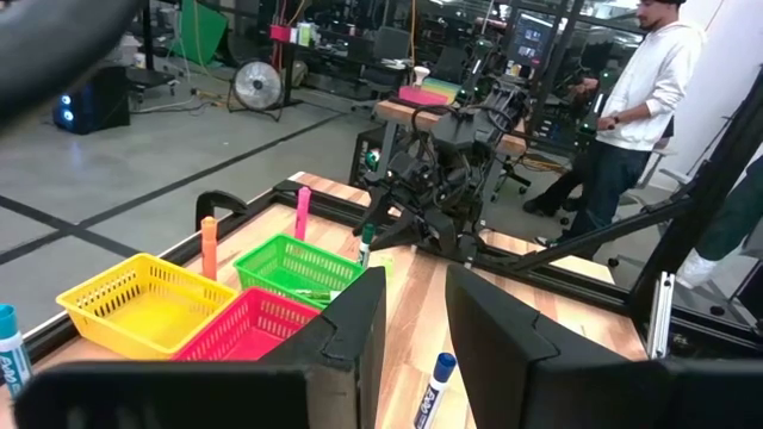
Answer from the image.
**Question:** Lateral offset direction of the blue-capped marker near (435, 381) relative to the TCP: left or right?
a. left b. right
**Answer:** b. right

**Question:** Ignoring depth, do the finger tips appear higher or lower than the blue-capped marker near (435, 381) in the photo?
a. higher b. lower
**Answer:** a. higher

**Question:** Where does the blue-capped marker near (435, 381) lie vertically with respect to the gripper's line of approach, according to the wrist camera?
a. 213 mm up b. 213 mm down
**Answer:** b. 213 mm down

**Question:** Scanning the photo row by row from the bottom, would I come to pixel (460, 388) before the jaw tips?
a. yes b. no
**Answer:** a. yes

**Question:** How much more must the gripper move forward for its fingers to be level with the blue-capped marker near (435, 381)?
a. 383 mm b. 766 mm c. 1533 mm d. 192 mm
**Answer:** d. 192 mm

